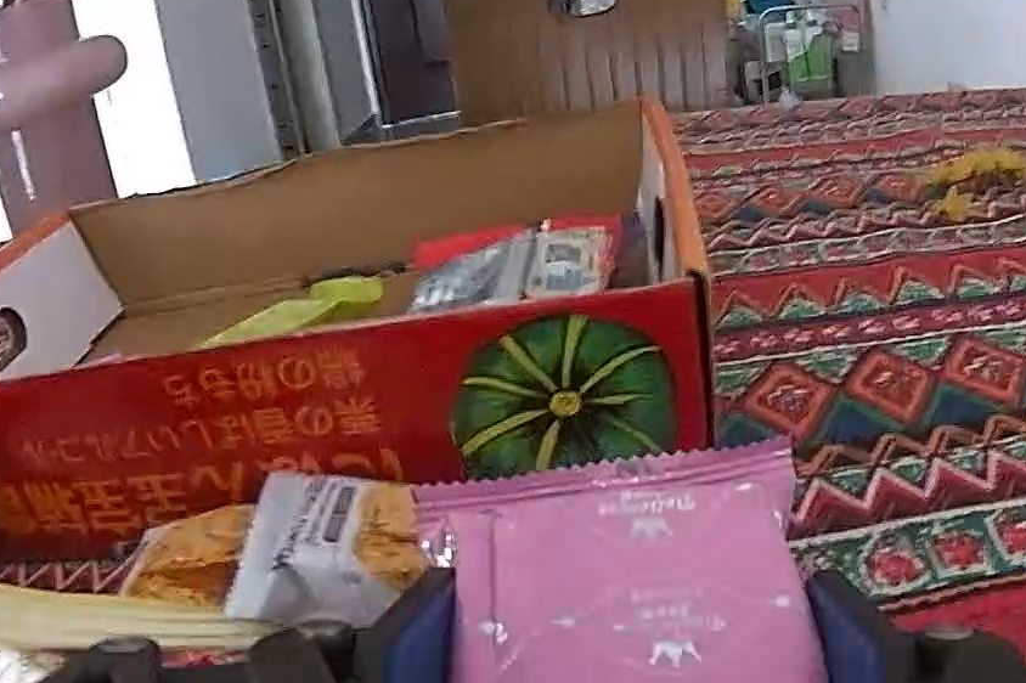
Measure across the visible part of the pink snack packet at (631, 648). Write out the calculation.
Real size ≈ 5.1 cm
Edge pixels: (452, 657), (819, 640)
Size in pixels = √((819 − 452)² + (657 − 640)²) = 367 px
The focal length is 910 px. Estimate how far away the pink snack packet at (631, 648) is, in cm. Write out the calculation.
Depth = focal length × real size ÷ size in pixels = 910 × 5.1 ÷ 367 = 12.6 cm
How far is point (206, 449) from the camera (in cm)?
23.2
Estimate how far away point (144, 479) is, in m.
0.237
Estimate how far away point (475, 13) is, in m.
1.175
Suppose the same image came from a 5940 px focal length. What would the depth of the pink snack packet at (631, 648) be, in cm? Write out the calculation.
Depth = focal length × real size ÷ size in pixels = 5940 × 5.1 ÷ 367 = 82.5 cm
